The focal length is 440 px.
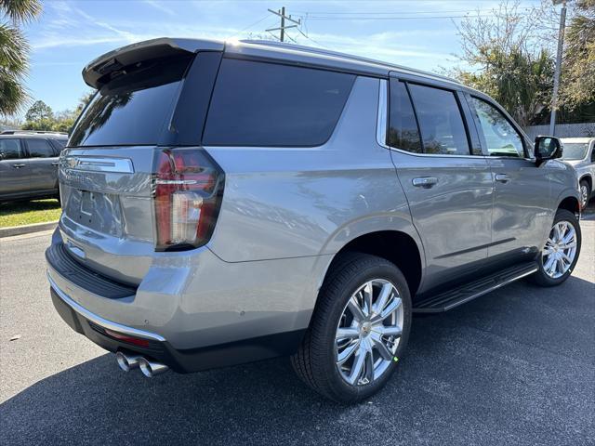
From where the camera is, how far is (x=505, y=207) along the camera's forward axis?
367 centimetres

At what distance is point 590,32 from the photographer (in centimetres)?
1398

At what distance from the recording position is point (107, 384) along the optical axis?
2836mm

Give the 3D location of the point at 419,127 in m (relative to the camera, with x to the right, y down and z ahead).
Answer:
(0.84, -0.66, 3.03)

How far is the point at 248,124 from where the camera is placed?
2.13m

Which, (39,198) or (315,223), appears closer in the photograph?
(315,223)

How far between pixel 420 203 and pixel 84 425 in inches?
92.8

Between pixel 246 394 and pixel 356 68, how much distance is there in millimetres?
2116

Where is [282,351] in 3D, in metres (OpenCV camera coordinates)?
(-0.08, 0.66, 2.25)

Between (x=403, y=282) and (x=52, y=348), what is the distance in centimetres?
263

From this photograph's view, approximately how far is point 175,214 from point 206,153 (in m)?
0.30

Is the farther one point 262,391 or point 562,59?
point 562,59

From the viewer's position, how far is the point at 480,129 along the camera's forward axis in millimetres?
3627

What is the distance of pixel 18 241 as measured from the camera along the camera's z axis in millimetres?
7180

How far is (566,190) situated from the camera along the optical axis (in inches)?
182

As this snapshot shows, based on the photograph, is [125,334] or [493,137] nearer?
[125,334]

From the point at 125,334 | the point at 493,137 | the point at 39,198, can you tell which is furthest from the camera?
the point at 39,198

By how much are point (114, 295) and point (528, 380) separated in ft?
8.64

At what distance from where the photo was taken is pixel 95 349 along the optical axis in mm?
3303

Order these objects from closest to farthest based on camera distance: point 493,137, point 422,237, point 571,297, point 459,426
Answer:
point 459,426, point 422,237, point 493,137, point 571,297

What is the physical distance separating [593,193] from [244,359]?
12.3 metres

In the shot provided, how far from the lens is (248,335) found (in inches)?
83.8

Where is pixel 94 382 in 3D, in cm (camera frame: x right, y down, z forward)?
(-132, 104, 286)
